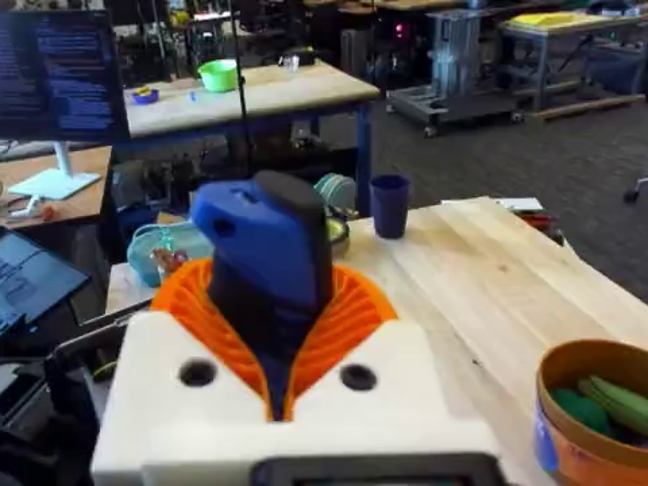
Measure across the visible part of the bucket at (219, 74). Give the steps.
Real span ≈ 18.3 cm
Edges: (200, 75), (236, 75)
Span in the image = 236 − 200 = 36 px
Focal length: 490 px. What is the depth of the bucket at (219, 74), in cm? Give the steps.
Distance = focal length × real span / span in the image = 490 × 18.3 / 36 = 249.1 cm
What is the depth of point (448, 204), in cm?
102.6
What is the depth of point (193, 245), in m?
0.847
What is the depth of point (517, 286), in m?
0.780
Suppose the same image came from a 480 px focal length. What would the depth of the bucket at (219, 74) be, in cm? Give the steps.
Distance = focal length × real span / span in the image = 480 × 18.3 / 36 = 244.0 cm
